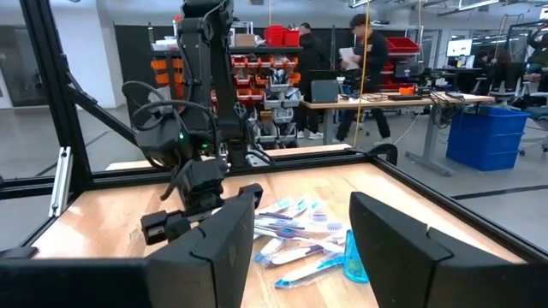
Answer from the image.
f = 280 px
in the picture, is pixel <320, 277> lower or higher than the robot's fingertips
lower
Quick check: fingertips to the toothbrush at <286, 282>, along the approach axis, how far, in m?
approximately 0.177m
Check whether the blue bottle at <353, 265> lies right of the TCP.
yep
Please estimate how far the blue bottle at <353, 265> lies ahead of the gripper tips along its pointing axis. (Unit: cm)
approximately 18.6cm
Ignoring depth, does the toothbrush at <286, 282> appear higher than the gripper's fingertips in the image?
nope
